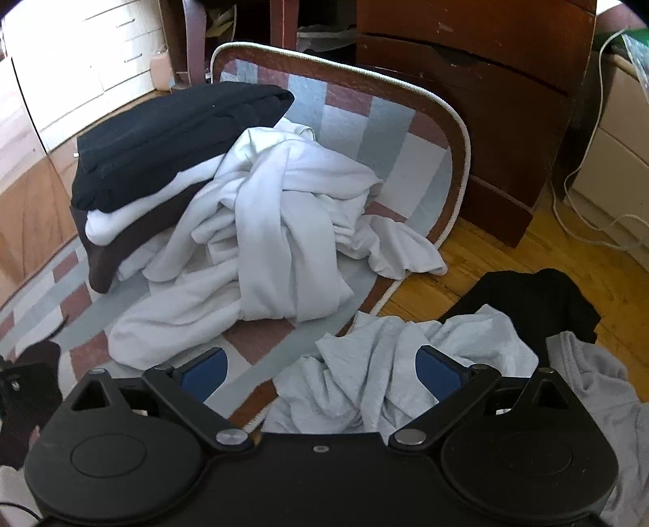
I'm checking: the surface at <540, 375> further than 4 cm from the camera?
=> yes
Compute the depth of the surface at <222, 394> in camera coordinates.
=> about 30.6 cm
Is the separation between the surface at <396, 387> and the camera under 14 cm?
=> no
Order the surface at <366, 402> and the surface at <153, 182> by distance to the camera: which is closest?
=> the surface at <366, 402>
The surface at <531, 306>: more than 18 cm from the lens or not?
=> yes
